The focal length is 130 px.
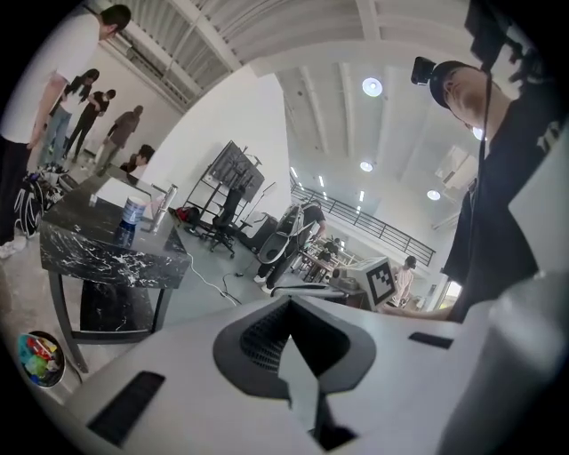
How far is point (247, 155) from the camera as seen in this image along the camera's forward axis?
2.407 m

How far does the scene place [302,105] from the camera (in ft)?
15.973

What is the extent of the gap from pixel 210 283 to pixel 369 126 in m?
6.992

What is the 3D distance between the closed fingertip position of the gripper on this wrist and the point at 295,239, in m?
1.622

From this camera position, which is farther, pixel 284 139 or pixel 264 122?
pixel 284 139

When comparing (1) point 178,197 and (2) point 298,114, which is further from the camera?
(2) point 298,114

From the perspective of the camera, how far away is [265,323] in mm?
74

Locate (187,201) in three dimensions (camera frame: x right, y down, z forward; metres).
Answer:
(-1.722, -0.476, 1.975)

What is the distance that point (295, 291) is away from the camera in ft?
0.595

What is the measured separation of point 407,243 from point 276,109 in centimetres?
653.7

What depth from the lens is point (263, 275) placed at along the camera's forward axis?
1931 millimetres

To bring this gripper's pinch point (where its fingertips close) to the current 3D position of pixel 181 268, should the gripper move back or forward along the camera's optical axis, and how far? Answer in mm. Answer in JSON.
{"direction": "forward", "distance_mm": 303}

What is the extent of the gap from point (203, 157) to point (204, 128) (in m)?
0.512

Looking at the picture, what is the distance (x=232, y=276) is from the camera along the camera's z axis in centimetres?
161.8

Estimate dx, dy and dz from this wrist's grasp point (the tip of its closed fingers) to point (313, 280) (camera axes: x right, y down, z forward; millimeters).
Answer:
(774, 1504, 3764)

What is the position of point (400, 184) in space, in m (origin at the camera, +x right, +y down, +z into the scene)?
(5.572, -2.204, 5.309)

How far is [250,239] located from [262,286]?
1769 millimetres

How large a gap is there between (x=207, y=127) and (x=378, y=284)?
2.822 metres

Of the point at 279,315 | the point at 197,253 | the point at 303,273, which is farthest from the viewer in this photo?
the point at 303,273

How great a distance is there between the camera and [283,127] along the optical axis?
9.911ft

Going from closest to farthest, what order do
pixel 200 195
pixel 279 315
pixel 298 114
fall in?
pixel 279 315
pixel 200 195
pixel 298 114

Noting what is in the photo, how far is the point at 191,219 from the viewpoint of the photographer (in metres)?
2.264

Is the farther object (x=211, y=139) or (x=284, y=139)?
(x=284, y=139)

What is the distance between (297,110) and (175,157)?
6.254m

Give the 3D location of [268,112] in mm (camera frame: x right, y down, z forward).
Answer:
(-437, -2627, 2451)

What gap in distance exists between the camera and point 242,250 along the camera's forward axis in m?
2.940

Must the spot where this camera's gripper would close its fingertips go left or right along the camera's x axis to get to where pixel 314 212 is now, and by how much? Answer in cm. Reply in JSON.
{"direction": "right", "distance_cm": 35.2}
